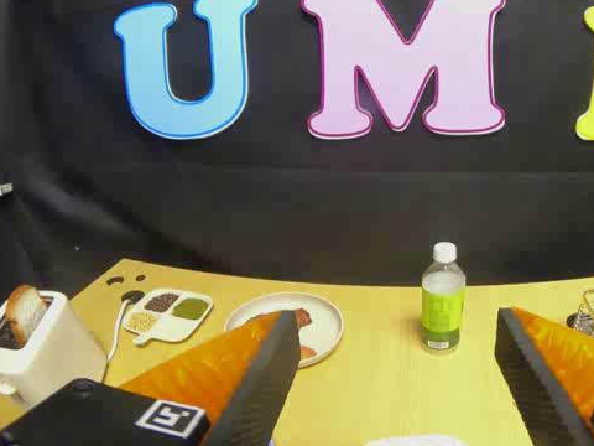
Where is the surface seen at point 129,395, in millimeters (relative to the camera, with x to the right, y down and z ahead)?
(-46, 52, 89)

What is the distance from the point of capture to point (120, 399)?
87 mm

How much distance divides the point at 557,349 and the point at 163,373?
0.12 m

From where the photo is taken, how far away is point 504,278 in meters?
0.79

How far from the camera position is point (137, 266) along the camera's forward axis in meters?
0.99

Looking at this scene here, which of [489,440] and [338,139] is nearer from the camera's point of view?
[489,440]

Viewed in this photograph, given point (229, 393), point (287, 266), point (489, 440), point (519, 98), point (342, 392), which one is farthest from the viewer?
point (287, 266)

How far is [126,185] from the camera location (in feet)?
3.01

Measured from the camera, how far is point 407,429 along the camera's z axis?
0.46m

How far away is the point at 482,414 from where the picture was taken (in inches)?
17.66

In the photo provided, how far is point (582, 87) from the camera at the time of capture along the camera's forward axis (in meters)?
0.58

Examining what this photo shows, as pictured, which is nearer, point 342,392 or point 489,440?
point 489,440

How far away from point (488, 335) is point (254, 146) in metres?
0.58

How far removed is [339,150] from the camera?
2.435 ft

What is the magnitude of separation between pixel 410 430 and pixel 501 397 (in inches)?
5.55

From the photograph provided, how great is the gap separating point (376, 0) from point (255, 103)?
1.029 feet

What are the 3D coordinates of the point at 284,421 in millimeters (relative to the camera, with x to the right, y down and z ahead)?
(-37, 314, 500)

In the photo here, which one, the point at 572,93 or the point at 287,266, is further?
the point at 287,266

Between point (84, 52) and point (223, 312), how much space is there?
0.72 meters

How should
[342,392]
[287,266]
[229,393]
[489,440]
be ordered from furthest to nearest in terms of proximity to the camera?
[287,266], [342,392], [489,440], [229,393]

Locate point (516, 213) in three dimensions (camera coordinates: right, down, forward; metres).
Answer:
(0.430, -0.010, 0.721)

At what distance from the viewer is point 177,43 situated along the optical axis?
2.373 feet

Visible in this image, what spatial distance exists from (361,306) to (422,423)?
1.044 ft
